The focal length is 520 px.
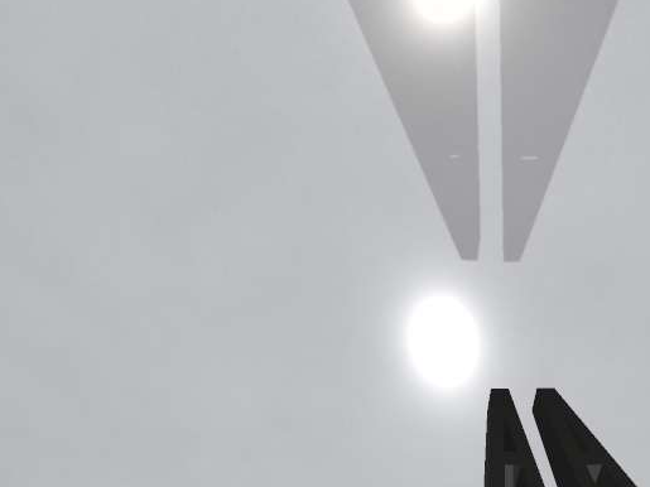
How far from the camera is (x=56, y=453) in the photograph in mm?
162

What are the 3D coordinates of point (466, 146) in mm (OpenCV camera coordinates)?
(28, -19, 102)

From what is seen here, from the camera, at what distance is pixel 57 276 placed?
0.418ft

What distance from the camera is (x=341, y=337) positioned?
0.423 ft

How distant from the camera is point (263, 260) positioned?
120mm

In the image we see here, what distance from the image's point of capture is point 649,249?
0.357 feet

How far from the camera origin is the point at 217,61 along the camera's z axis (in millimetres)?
98

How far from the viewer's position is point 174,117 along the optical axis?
105mm

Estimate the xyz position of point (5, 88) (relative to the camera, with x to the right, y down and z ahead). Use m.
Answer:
(-0.062, -0.030, 0.105)

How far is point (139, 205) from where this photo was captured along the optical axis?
0.379 ft

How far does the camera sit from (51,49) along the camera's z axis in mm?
101
